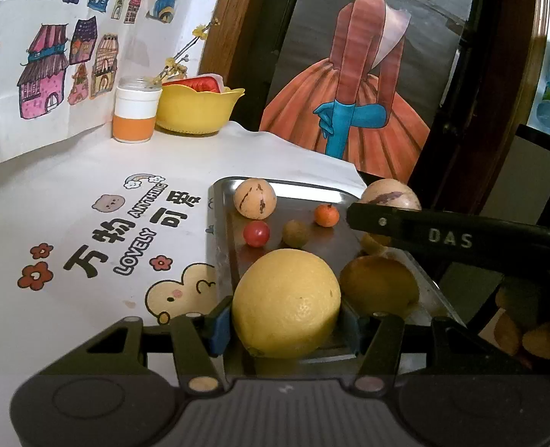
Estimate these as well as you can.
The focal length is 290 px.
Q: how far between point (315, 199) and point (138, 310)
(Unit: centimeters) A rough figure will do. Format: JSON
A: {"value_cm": 28}
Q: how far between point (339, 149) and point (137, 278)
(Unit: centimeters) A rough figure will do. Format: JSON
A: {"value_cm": 87}
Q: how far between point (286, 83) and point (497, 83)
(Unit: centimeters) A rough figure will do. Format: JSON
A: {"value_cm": 75}
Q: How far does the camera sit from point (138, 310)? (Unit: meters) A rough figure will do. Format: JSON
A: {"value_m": 0.16}
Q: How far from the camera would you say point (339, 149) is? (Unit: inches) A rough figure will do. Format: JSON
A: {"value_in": 37}
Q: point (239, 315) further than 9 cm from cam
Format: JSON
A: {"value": true}
